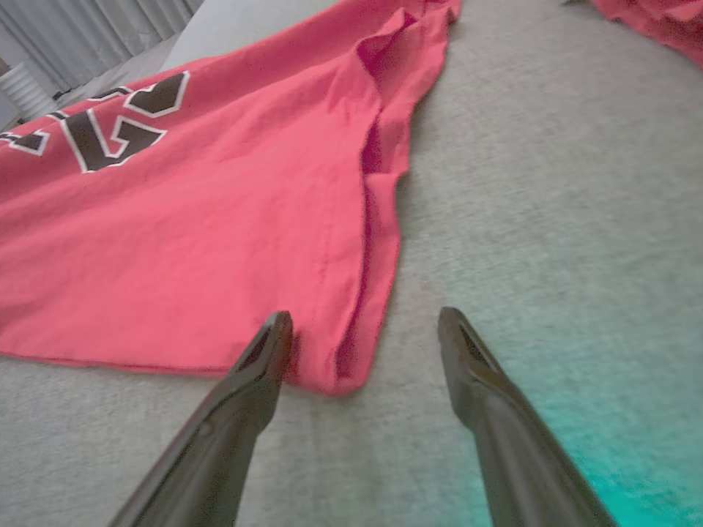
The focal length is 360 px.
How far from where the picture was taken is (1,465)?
127 millimetres

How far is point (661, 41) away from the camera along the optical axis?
0.478 ft

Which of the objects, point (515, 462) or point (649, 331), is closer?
point (515, 462)

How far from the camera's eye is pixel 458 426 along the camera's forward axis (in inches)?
3.34

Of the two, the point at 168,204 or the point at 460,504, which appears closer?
the point at 460,504

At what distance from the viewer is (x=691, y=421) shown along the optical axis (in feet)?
0.230

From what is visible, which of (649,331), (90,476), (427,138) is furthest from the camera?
(427,138)

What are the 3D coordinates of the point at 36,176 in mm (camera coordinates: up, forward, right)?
(50, 212, -181)

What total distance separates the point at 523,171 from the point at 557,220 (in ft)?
0.082

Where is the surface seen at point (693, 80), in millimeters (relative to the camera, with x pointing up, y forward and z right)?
(67, 128, 124)

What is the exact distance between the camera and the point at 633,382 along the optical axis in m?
0.078

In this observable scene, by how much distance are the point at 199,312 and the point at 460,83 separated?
6.03 inches

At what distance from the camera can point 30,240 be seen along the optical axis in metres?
0.184

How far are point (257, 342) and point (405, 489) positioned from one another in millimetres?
51

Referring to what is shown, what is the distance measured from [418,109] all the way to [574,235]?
9.7 centimetres

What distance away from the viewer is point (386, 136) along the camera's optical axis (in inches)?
6.08

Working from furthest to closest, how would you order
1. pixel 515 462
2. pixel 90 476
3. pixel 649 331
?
pixel 90 476, pixel 649 331, pixel 515 462

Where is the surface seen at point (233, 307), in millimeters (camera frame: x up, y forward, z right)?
(-16, 125, -41)

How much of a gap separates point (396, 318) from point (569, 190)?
0.069 metres

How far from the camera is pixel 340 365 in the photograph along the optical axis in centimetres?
10.3

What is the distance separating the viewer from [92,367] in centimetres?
13.6

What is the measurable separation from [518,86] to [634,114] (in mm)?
48

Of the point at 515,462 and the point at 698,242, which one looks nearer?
the point at 515,462
